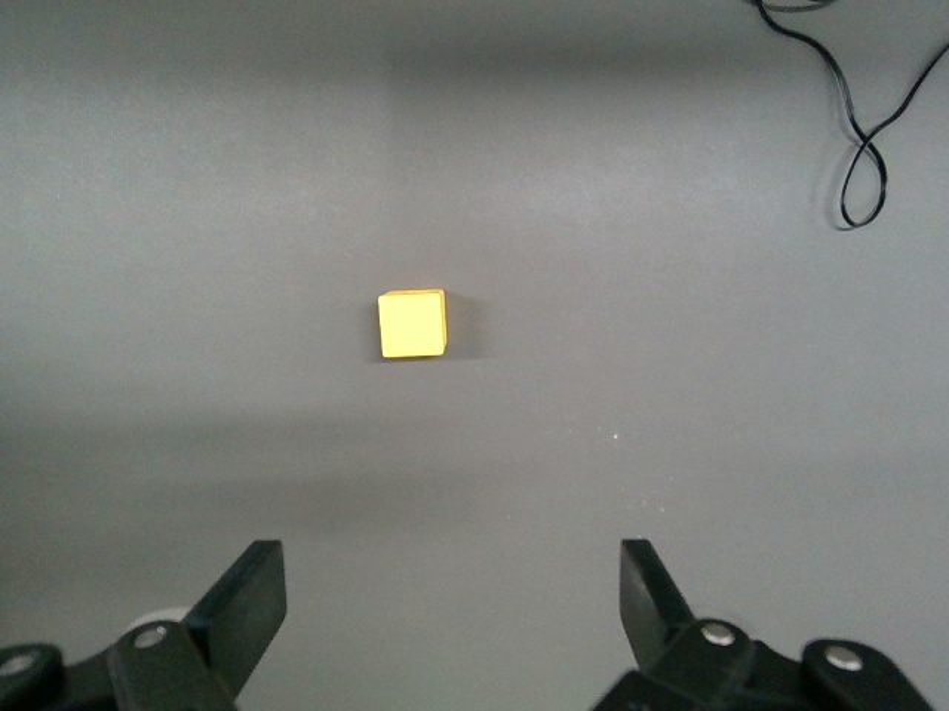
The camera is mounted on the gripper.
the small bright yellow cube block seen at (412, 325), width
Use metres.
Around 0.052 metres.

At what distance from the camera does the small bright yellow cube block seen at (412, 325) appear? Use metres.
Around 0.460 metres.

